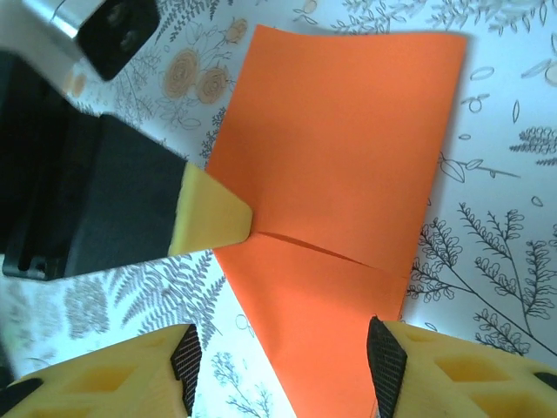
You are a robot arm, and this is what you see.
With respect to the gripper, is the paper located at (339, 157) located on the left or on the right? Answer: Right
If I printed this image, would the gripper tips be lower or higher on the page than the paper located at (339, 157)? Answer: Lower
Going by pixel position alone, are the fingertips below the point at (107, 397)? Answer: No
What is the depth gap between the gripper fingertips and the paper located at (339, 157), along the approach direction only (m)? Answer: 0.081 metres
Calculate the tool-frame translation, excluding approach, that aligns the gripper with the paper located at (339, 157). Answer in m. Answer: 0.026 metres to the right and 0.027 metres up
